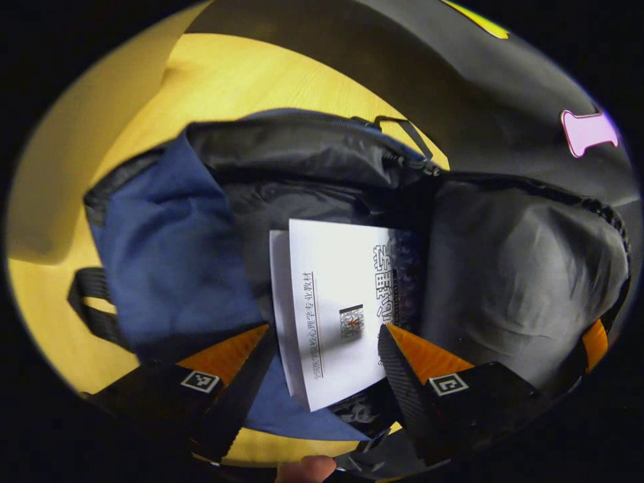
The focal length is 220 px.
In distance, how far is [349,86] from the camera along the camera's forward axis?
0.291 metres

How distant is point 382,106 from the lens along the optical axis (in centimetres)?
33.2

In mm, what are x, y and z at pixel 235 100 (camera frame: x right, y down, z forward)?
(-102, -185, 177)

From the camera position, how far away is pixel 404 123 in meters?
0.332

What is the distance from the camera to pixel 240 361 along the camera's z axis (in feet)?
0.278

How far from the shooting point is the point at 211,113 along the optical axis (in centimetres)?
16.2

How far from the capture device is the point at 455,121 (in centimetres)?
30.6

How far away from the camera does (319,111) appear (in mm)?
251

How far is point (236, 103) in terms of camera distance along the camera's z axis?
7.04 inches

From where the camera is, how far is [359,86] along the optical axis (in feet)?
1.002
